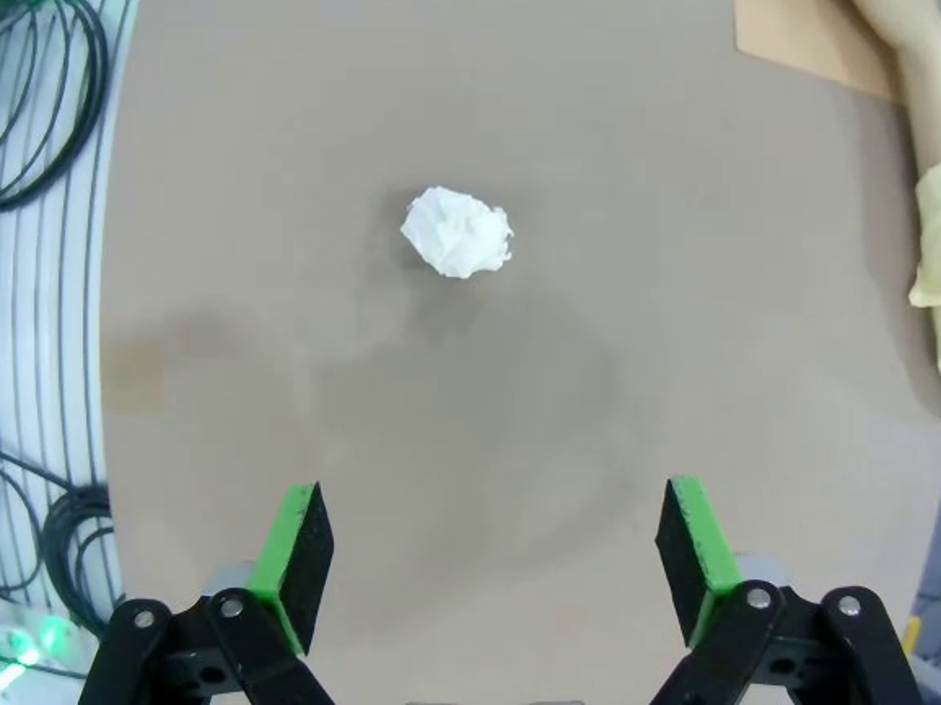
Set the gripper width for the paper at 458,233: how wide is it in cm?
5.4
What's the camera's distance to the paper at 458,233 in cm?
27.7
